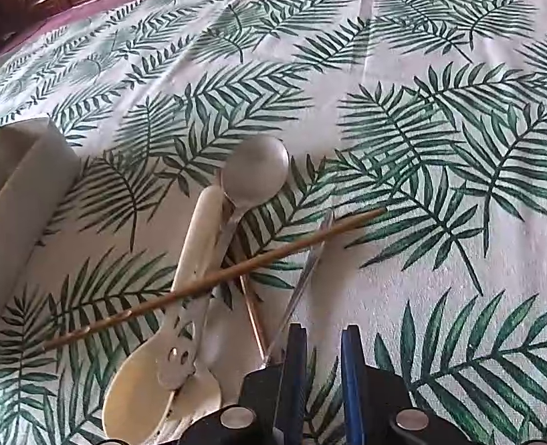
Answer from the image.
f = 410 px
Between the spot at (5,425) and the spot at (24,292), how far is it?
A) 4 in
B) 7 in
A
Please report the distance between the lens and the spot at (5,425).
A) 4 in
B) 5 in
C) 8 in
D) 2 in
C
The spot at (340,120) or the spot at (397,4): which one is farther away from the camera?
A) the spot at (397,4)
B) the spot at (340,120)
A
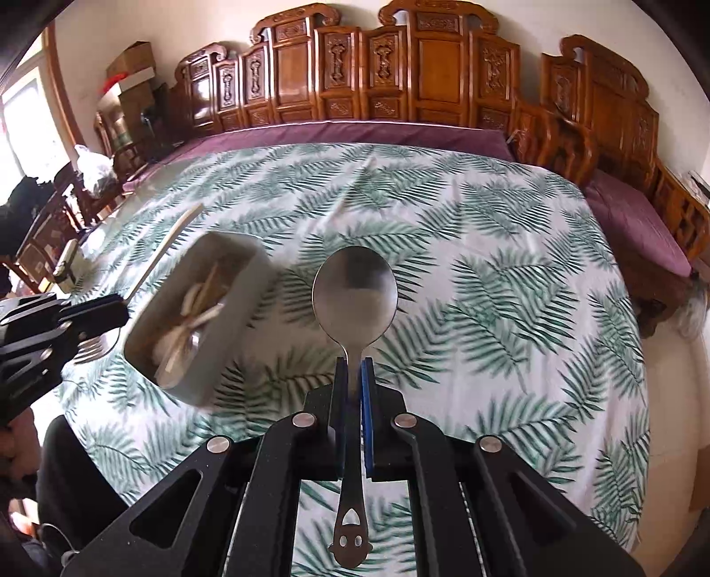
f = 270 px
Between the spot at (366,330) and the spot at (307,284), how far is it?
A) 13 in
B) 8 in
B
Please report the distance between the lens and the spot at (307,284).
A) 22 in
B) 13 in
B
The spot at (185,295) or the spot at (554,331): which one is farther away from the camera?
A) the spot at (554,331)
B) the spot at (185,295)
B
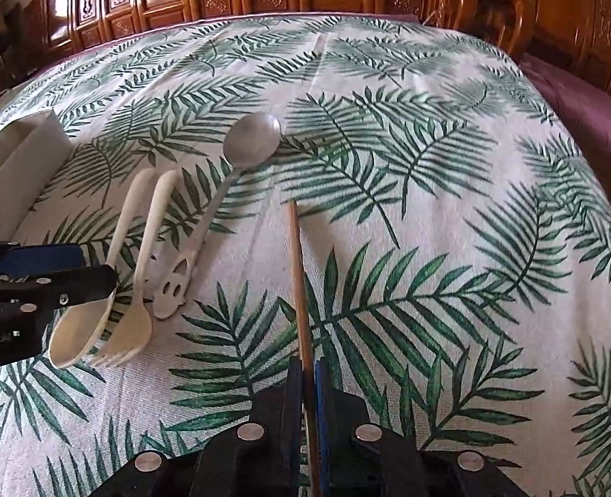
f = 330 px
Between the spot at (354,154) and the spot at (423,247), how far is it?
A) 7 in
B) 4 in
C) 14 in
B
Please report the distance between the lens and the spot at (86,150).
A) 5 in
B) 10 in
B
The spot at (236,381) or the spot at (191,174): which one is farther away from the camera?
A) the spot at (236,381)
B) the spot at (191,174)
B
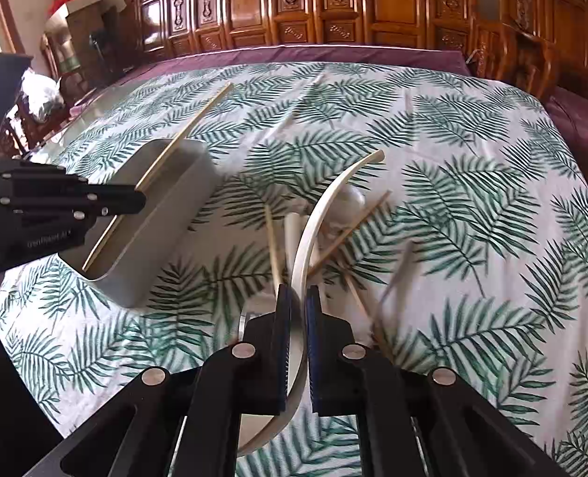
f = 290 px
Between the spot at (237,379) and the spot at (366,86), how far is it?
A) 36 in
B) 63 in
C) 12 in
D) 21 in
D
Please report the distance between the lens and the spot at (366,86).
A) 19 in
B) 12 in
A
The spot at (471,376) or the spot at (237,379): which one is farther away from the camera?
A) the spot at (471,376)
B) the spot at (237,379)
A
